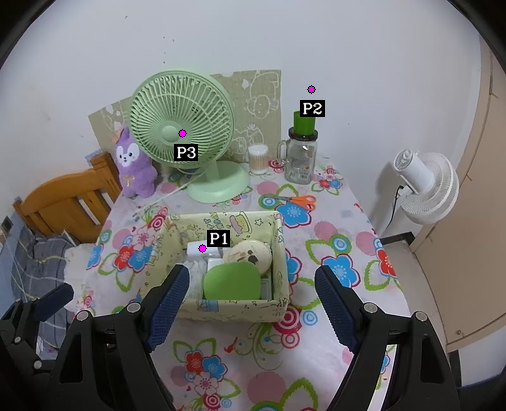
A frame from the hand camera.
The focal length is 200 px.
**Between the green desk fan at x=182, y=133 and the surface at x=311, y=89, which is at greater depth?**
surface at x=311, y=89

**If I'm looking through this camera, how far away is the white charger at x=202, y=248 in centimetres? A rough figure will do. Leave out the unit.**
32

